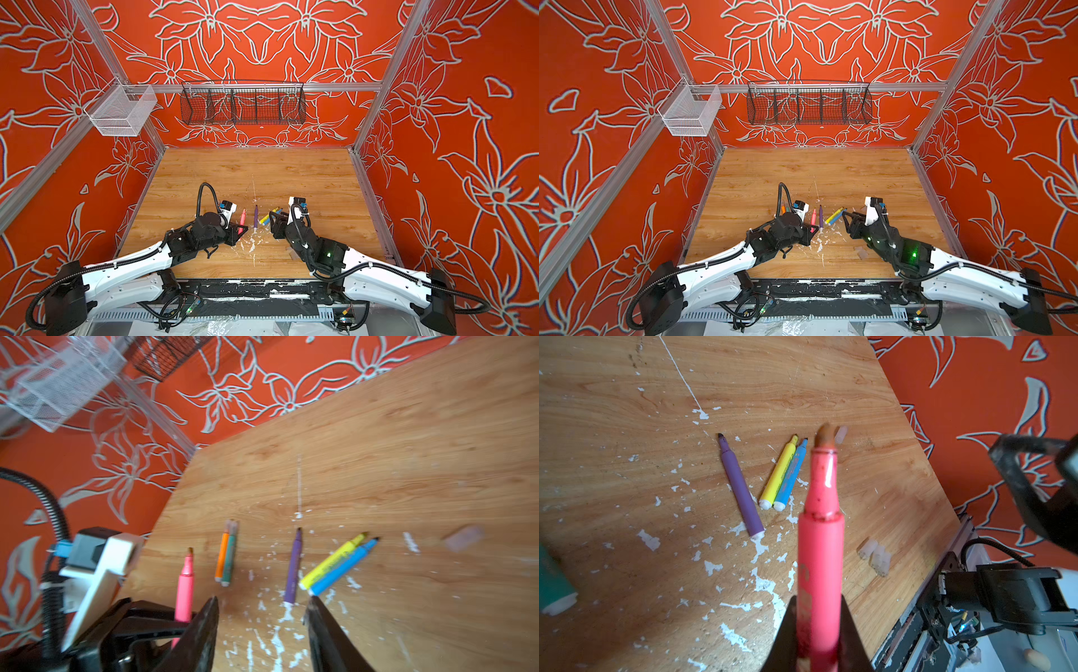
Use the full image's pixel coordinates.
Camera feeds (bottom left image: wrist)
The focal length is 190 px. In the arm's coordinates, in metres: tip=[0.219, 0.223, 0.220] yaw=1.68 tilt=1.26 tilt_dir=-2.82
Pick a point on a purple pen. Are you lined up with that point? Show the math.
Purple pen: pixel (293, 569)
Going straight down, the gripper lands at: (357, 646)
Offset right in the picture ~ -0.063 m
Offset up in the picture ~ 0.096 m
Picture right, in the arm's axes = (cos(yaw), sin(yaw)) = (cos(1.68), sin(1.68)) = (-0.109, 0.994)
Picture up, in the arm's axes = (-sin(yaw), cos(yaw)) = (-0.994, -0.109)
Move = offset right * picture right + offset up * picture up = -0.063 * (-0.109, 0.994) + 0.096 * (-0.994, -0.109) = (-0.089, -0.073) m
Goal = tip + move = (0.219, 0.223) + (-0.089, -0.073) = (0.130, 0.150) m
Distance to move = sqrt((-0.089)**2 + (-0.073)**2) = 0.115 m
Lined up (within 0.02 m)? 0.115 >= 0.02, so no
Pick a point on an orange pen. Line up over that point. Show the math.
Orange pen: pixel (221, 557)
Going straight down, the gripper lands at: (357, 646)
Offset right in the picture ~ -0.221 m
Offset up in the picture ~ 0.154 m
Picture right, in the arm's axes = (cos(yaw), sin(yaw)) = (cos(1.68), sin(1.68)) = (-0.109, 0.994)
Picture up, in the arm's axes = (-sin(yaw), cos(yaw)) = (-0.994, -0.109)
Move = offset right * picture right + offset up * picture up = -0.221 * (-0.109, 0.994) + 0.154 * (-0.994, -0.109) = (-0.129, -0.236) m
Goal = tip + move = (0.219, 0.223) + (-0.129, -0.236) = (0.090, -0.013) m
Distance to move = sqrt((-0.129)**2 + (-0.236)**2) = 0.269 m
Already lined up (within 0.02 m)? 0.269 >= 0.02, so no
